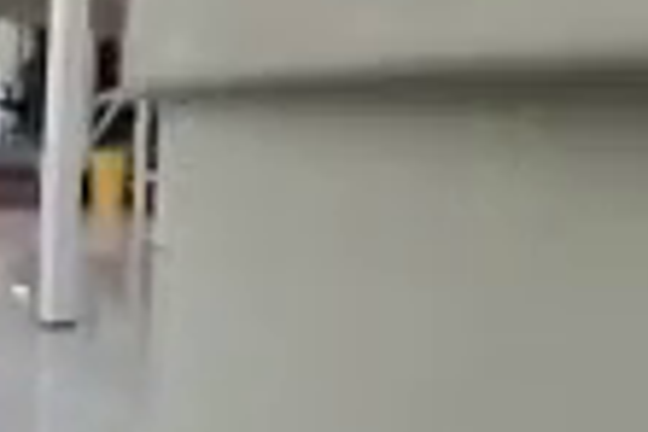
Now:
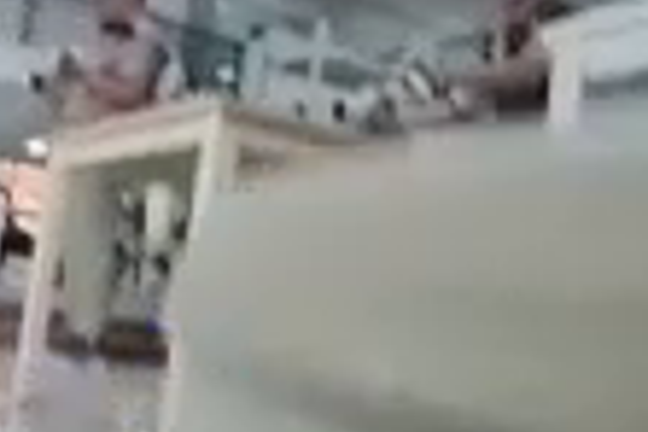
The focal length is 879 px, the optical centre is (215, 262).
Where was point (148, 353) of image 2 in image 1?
[20, 197]
